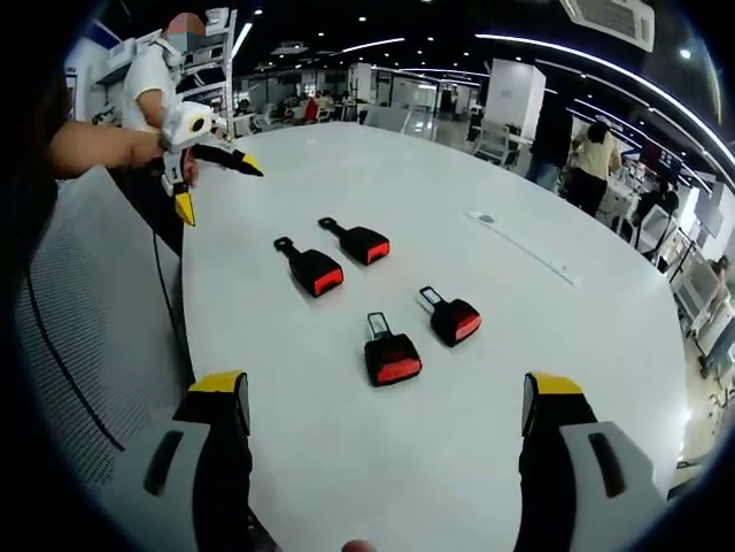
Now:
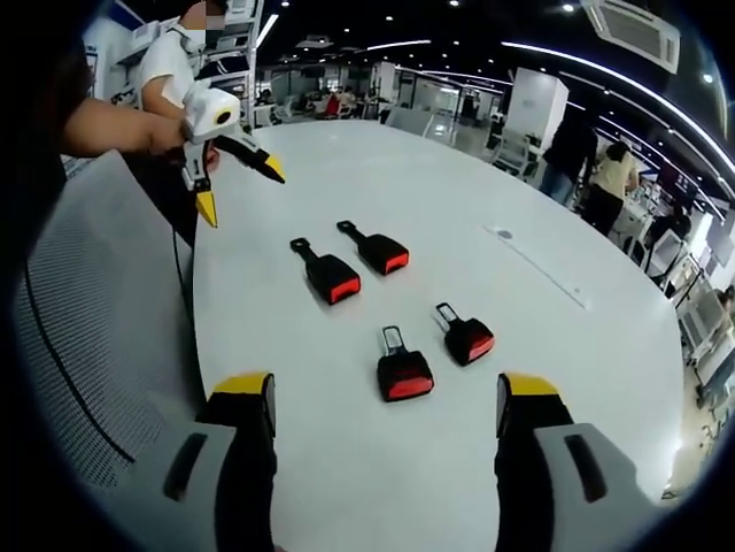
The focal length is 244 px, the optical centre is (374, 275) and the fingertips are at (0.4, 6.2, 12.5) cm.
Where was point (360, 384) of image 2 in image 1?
[348, 371]
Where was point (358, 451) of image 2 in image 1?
[351, 438]
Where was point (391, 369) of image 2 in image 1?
[377, 354]
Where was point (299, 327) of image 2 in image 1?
[285, 320]
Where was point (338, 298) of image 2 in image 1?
[322, 290]
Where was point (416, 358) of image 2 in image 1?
[402, 340]
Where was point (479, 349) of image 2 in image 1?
[465, 328]
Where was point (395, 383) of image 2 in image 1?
[383, 366]
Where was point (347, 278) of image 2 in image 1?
[330, 270]
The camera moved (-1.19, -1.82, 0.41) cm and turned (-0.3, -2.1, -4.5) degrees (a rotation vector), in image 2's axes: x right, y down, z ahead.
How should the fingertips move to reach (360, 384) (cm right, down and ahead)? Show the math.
In image 1: (348, 371)
Lens distortion: too large to triangulate
Estimated depth ≈ 24.3 cm
Right of the camera ≈ -1.6 cm
Down from the camera ≈ 11.7 cm
Offset = (right, down, depth) - fingertips = (-1.6, 11.7, 24.3) - (0.4, 6.2, 12.5) = (-2.0, 5.5, 11.8) cm
Is that point where the fingertips would close? no
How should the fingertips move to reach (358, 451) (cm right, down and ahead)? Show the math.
In image 1: (351, 438)
Lens distortion: too large to triangulate
Estimated depth ≈ 18.8 cm
Right of the camera ≈ -1.5 cm
Down from the camera ≈ 16.7 cm
Offset = (right, down, depth) - fingertips = (-1.5, 16.7, 18.8) - (0.4, 6.2, 12.5) = (-1.9, 10.5, 6.3) cm
Is that point where the fingertips would close? no
